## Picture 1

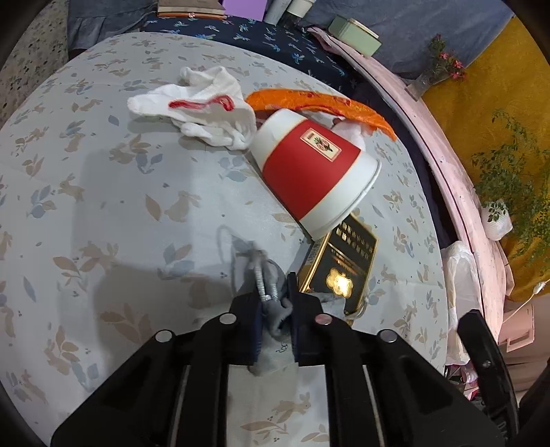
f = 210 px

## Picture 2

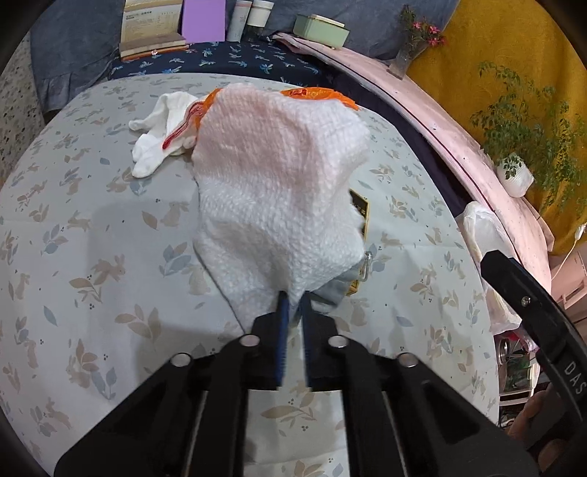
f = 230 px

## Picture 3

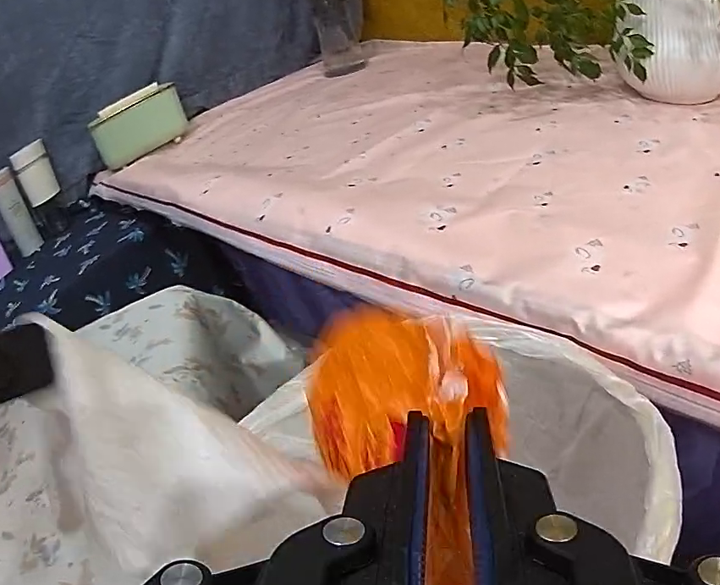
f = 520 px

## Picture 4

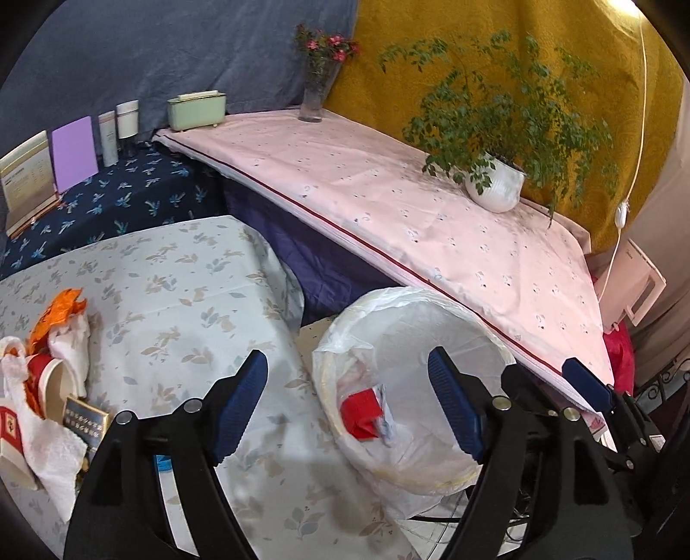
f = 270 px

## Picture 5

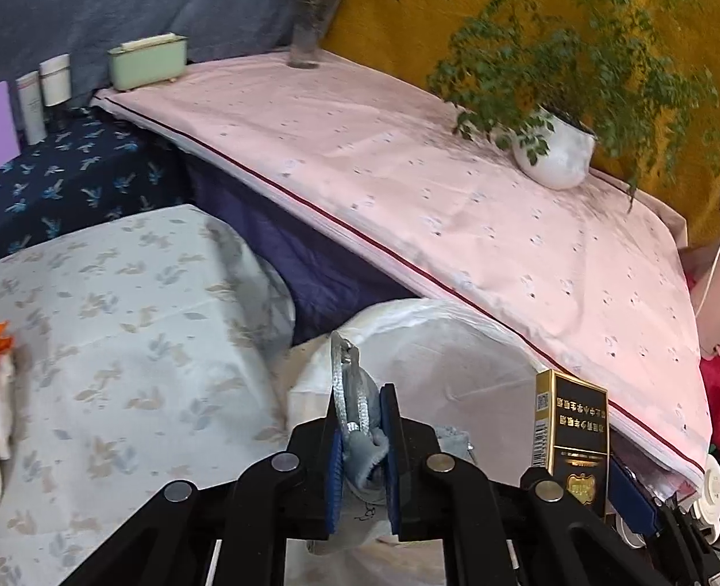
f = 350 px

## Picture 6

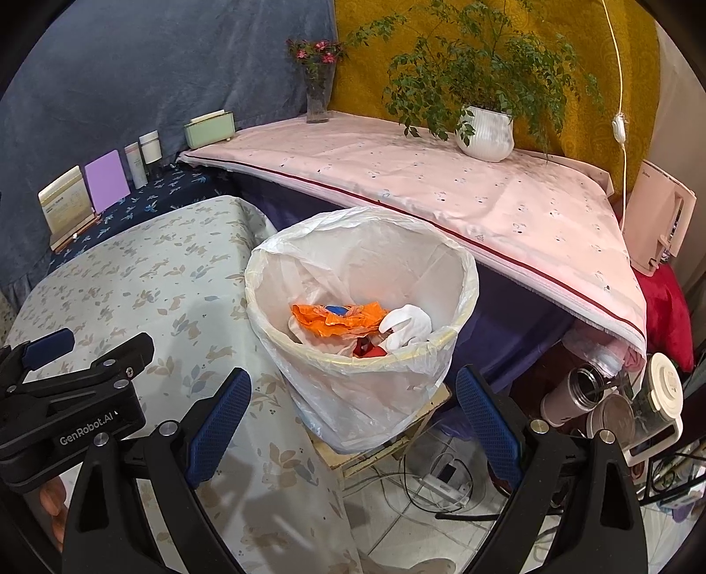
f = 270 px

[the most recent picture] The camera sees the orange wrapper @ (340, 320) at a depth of 35.6 cm.
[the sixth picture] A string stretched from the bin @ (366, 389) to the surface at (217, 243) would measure 28.6 cm.
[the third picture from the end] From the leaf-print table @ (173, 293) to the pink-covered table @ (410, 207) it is 43.2 cm.
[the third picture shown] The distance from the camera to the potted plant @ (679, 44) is 44.1 cm.
